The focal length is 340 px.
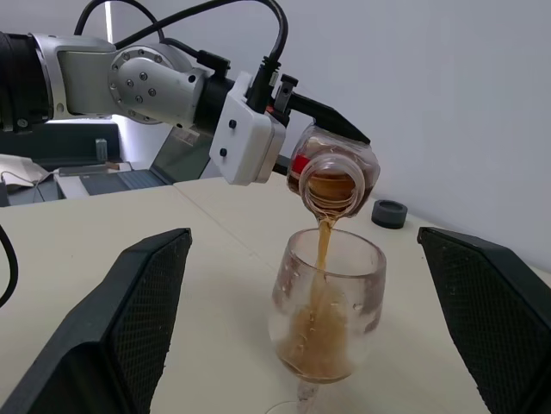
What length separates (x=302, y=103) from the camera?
9.61 inches

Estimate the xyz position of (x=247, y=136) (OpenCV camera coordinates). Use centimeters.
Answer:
(-1.3, -4.0, 19.4)

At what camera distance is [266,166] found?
209 millimetres

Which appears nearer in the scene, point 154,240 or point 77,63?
point 154,240

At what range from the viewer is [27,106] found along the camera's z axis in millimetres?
231

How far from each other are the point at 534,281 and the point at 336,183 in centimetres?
14.5

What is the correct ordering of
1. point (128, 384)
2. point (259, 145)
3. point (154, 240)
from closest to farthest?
point (128, 384), point (154, 240), point (259, 145)

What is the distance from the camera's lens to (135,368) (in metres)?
0.065

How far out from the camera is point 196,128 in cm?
25.6

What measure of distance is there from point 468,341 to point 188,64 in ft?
0.797

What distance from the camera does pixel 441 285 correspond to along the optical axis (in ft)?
0.295

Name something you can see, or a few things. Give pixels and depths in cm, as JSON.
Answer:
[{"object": "small dark cap", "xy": [389, 214], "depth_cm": 61.4}, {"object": "drink", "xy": [320, 250], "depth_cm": 24.4}]

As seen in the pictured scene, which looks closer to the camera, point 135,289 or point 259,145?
point 135,289

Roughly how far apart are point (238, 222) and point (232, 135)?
1.296 ft

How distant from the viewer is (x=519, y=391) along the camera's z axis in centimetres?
6.2

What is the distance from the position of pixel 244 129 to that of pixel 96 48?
0.440 feet

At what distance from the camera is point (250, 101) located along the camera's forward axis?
0.203 m

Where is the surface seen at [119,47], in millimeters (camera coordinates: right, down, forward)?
(-111, -117, 246)
